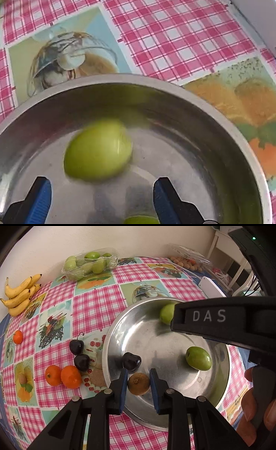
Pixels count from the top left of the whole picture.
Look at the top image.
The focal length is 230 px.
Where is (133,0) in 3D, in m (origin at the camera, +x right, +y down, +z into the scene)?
(-0.002, -0.124, 0.235)

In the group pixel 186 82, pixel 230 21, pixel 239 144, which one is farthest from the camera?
pixel 230 21

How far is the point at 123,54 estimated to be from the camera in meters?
0.212

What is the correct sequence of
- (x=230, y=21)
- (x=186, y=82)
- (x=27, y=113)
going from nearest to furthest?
1. (x=27, y=113)
2. (x=186, y=82)
3. (x=230, y=21)

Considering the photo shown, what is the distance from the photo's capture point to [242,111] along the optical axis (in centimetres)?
18.5

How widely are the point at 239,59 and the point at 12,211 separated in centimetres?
21.5

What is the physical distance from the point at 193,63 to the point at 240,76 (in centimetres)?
4.6

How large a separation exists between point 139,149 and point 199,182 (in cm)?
5.4

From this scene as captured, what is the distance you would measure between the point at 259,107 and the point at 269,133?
0.024 m

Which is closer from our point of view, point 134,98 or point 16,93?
point 134,98

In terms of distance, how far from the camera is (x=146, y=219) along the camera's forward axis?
135 millimetres

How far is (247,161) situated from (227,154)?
0.017 meters

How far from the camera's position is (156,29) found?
0.219 metres

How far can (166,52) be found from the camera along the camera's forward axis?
0.210 m

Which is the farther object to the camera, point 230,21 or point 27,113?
point 230,21

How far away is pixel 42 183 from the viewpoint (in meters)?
0.102

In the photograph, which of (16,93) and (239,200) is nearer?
(239,200)

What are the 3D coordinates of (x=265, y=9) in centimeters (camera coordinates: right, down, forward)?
(13.0, -10.0, 18.7)

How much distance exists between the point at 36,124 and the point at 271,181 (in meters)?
0.200

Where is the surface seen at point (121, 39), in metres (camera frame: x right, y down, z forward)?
(-0.015, -0.070, 0.218)

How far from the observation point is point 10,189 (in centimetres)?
16.9

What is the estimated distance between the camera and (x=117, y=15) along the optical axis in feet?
0.749

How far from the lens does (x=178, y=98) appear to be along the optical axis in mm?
160
